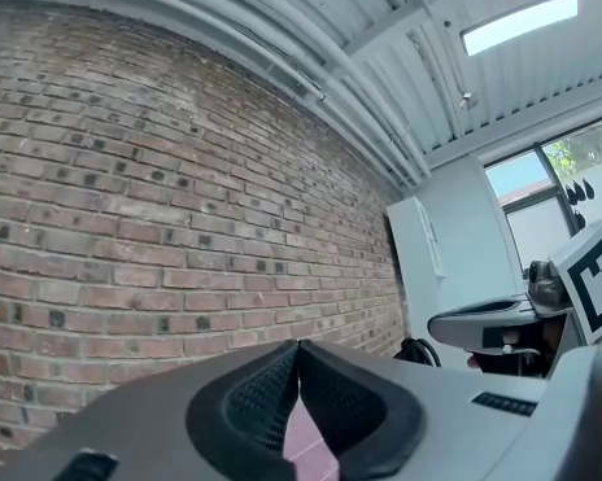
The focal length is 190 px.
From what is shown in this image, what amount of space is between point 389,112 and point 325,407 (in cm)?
184.3

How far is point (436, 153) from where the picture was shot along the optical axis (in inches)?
90.72

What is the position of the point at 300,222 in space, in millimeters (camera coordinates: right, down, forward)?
(-3, -82, 877)

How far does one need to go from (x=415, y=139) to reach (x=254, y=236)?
2.52m

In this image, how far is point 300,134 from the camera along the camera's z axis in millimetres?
1123

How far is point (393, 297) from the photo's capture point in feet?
4.53

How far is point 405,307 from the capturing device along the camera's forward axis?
151.8cm

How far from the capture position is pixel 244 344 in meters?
0.54

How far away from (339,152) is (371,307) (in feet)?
3.80

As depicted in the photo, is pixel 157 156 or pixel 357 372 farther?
pixel 157 156

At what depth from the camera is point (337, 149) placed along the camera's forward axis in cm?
144.8

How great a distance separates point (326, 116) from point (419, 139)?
1516mm

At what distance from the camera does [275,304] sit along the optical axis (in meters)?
0.66

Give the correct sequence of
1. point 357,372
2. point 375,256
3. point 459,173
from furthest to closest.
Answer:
point 459,173, point 375,256, point 357,372

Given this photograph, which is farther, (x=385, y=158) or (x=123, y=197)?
(x=385, y=158)

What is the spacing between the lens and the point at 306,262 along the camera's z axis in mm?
827

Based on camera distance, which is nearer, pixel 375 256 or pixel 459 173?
pixel 375 256

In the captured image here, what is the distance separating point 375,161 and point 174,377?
2442 millimetres

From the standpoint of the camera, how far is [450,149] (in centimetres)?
217.3

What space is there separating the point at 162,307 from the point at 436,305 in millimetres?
1590

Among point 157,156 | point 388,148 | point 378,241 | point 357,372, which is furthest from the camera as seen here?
point 388,148

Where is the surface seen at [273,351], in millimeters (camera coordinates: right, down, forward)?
(-14, 57, 92)

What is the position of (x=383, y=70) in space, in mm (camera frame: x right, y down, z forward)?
(720, -1481, 1325)
